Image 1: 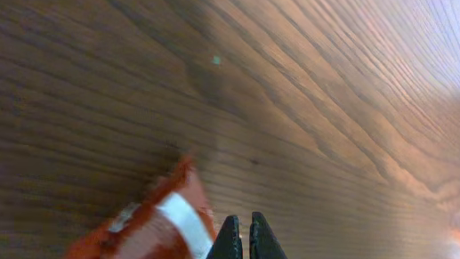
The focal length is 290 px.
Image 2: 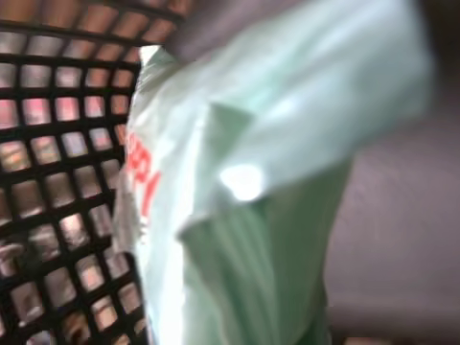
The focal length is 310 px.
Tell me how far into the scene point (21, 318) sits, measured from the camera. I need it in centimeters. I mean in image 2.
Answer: Roughly 20.5 cm from the viewpoint.
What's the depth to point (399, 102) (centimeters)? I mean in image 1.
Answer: Close to 25.5 cm.
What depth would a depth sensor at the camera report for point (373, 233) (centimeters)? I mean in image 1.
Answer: 22.8 cm.
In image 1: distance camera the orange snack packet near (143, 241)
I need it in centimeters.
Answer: Maybe 9.6 cm.
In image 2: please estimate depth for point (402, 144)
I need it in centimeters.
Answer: Estimated at 15.2 cm.
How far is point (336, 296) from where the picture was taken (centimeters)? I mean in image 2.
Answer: Somewhere near 19.8 cm.
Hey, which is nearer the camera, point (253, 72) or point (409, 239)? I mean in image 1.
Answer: Point (253, 72).
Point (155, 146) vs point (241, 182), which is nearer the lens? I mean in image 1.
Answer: Point (155, 146) is closer.
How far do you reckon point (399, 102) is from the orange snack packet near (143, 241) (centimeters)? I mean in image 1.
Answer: About 24.9 cm.
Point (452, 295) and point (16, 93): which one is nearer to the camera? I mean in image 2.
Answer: Point (452, 295) is the nearer one.
